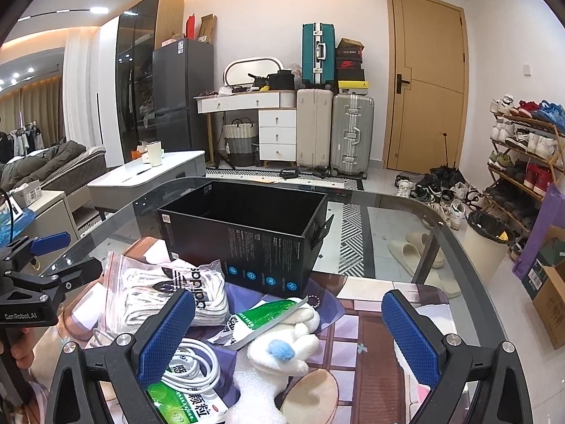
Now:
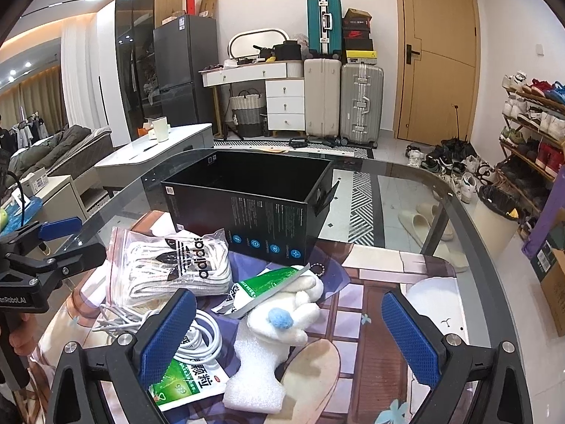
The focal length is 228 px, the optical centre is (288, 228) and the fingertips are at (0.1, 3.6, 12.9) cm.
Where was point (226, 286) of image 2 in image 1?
[222, 317]
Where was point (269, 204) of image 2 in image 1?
[266, 237]
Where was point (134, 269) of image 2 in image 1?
[130, 295]
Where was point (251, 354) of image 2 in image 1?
[250, 385]
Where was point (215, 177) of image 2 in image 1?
[209, 208]
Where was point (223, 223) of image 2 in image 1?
[219, 254]
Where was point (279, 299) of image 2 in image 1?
[278, 331]
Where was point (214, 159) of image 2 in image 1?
[209, 189]
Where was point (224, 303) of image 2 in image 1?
[220, 334]
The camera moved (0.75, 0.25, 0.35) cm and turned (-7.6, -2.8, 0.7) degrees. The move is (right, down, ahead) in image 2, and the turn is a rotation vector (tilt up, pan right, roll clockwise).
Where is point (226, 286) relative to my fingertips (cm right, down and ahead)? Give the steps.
In image 1: (222, 317)
Lens distortion: too large to triangulate
Depth by eye ≈ 19.1 cm
Right of the camera ≈ -5.5 cm
Down from the camera ≈ 5.1 cm
Offset = (right, down, depth) − fingertips = (-5.5, 5.1, 19.1) − (0.1, 3.6, 12.9) = (-5.6, 1.5, 6.2) cm
Would closing now pinch that exact spot? no
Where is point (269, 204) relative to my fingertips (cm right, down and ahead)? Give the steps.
In image 1: (266, 237)
Lens distortion: small
Corrected for the turn = (266, 237) rotated by (7.6, 2.8, -0.7) degrees = (277, 207)
Parallax in x = 277 − 269 = 8 px, too small to triangulate
Depth by eye ≈ 19.9 cm
Right of the camera = (x − centre x) × depth / focal length = (269 − 288) × 19.9 / 228 = -1.7 cm
Down from the camera = (y − centre y) × depth / focal length = (204 − 228) × 19.9 / 228 = -2.1 cm
Offset = (right, down, depth) − fingertips = (-1.7, -2.1, 19.9) − (0.1, 3.6, 12.9) = (-1.8, -5.7, 7.0) cm
Would closing now pinch that exact spot? no
